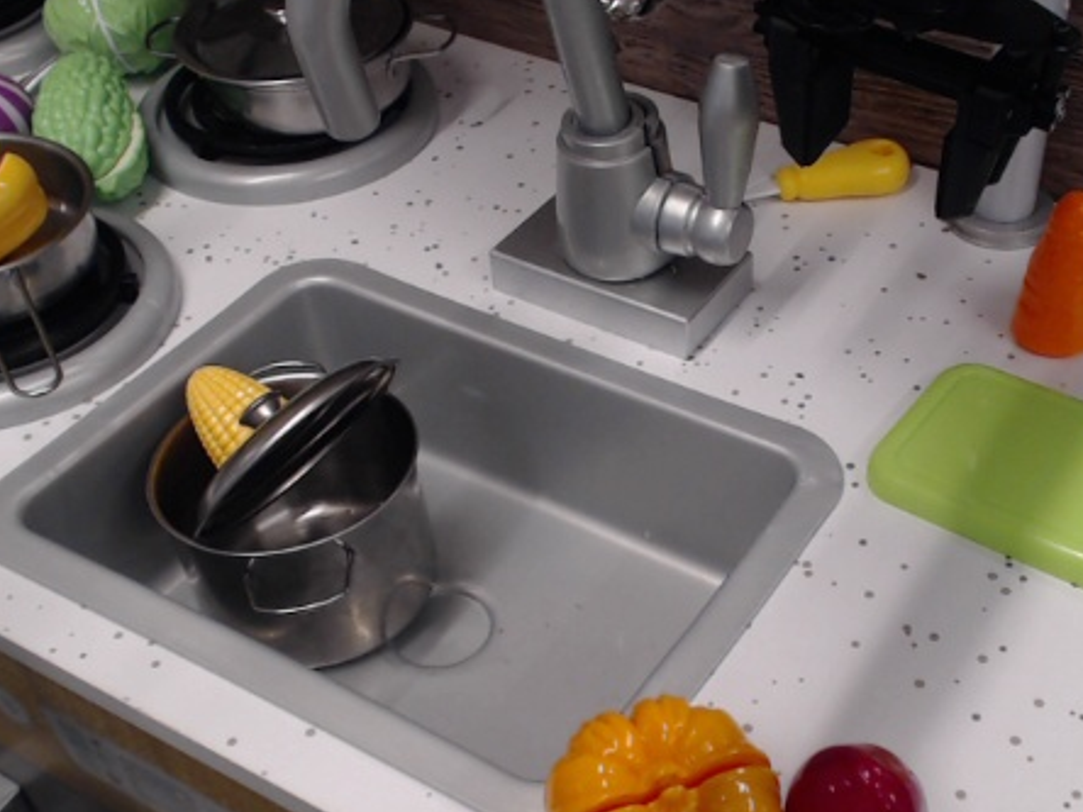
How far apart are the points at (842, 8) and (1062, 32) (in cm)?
7.5
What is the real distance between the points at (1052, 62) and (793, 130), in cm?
9.0
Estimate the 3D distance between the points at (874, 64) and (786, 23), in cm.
3.0
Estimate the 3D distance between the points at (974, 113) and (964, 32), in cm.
2.3
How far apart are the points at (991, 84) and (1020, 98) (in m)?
0.011
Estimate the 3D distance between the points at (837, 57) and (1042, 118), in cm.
6.8
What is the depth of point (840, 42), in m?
0.456
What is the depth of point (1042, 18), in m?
0.424
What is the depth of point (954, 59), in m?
0.443
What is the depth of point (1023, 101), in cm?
43.3
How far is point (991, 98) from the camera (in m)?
0.428
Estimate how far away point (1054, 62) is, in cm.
42.2
